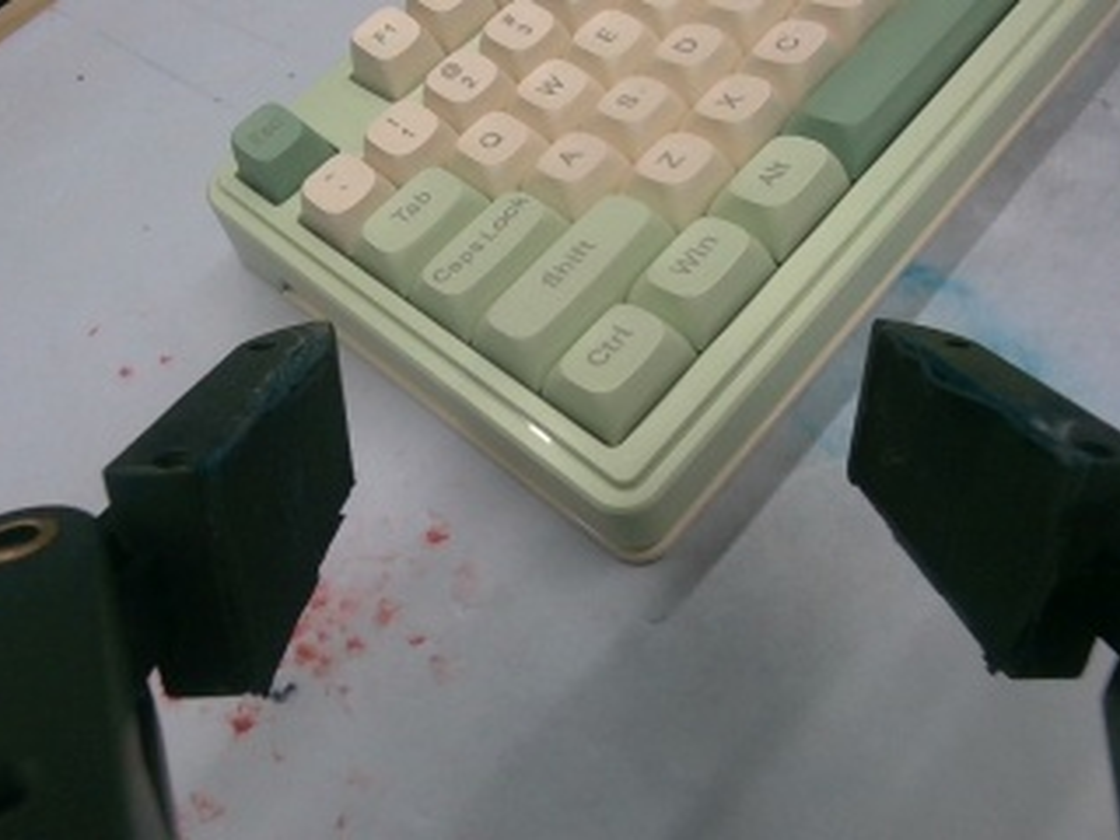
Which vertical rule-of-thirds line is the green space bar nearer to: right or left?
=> right
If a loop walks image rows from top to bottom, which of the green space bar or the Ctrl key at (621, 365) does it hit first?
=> the green space bar
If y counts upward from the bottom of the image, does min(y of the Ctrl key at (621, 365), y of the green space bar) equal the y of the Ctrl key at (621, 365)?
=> yes
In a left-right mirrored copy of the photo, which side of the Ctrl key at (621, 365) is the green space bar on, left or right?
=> left
